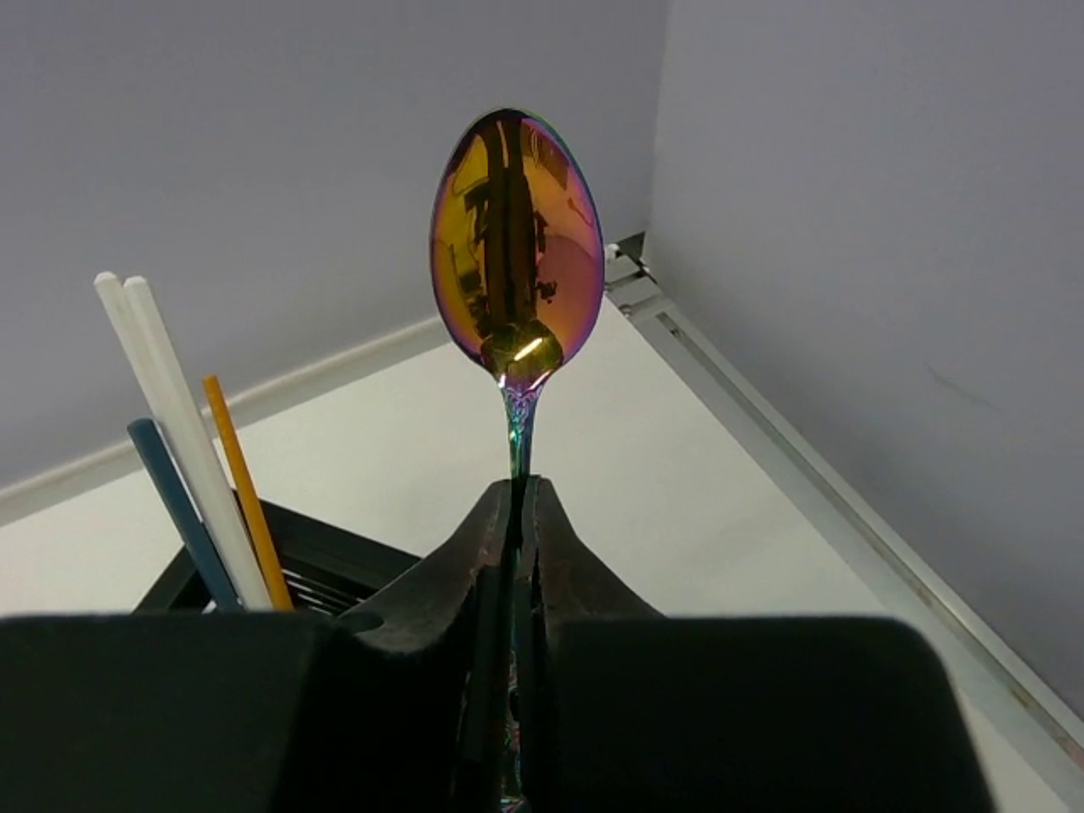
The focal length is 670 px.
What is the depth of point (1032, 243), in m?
0.265
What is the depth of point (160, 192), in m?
0.339
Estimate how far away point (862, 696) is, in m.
0.031
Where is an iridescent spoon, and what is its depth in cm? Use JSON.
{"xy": [517, 237], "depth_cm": 12.6}
